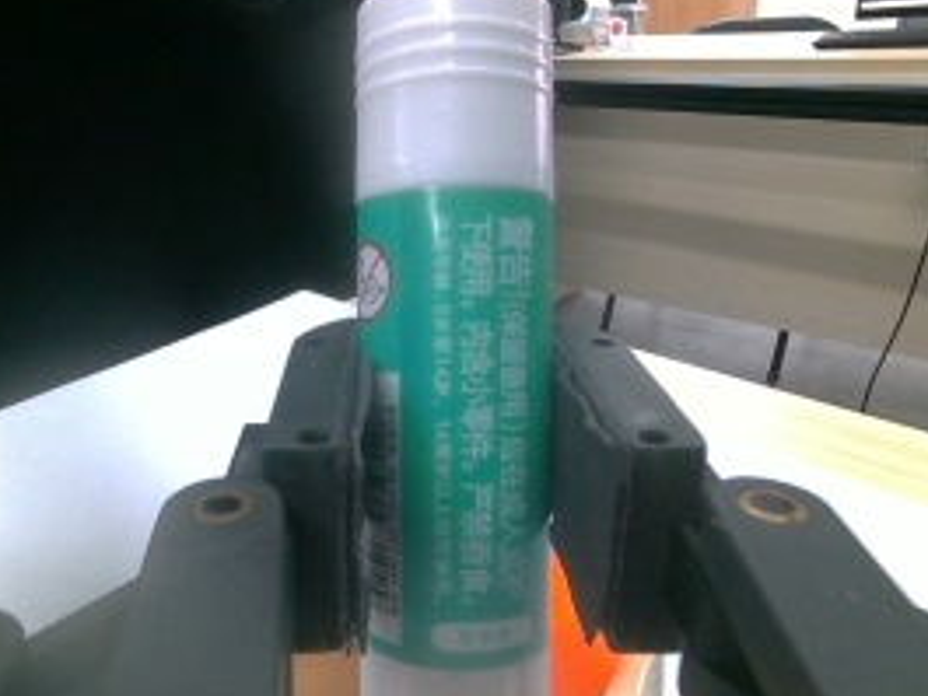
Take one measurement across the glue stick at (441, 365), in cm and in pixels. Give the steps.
Actual span ≈ 2.0 cm
Edges: (372, 365), (548, 365)
Span in pixels = 548 − 372 = 176 px
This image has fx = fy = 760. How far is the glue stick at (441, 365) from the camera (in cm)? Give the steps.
Distance from the camera = focal length × actual span / span in pixels = 760 × 2.0 / 176 = 8.6 cm
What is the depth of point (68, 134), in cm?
108.3
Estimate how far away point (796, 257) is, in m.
1.319
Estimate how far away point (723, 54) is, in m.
1.310
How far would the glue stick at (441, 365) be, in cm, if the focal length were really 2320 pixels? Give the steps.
Distance from the camera = focal length × actual span / span in pixels = 2320 × 2.0 / 176 = 26.4 cm
